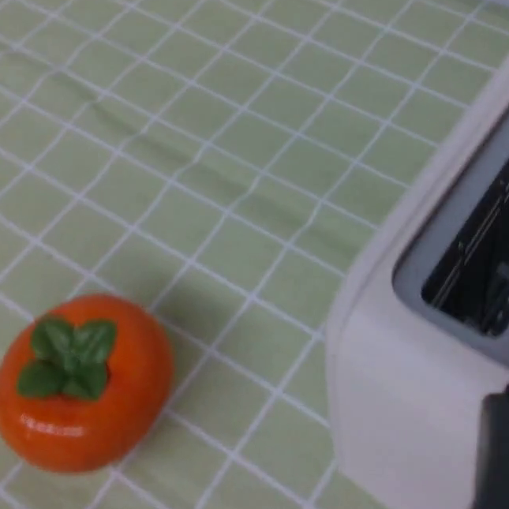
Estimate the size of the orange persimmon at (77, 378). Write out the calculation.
Real size ~ 8.3 cm
Opposite edges: (26, 327), (139, 440)
Size in pixels = sqrt((139 - 26)**2 + (440 - 327)**2) = 160 px
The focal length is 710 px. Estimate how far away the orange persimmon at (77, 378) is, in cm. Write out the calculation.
Distance = focal length * real size / size in pixels = 710 * 8.3 / 160 = 36.8 cm
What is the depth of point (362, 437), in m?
0.287
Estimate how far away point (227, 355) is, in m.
0.426
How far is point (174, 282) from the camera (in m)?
0.456
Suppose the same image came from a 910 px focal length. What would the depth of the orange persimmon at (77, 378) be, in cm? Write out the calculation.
Distance = focal length * real size / size in pixels = 910 * 8.3 / 160 = 47.2 cm
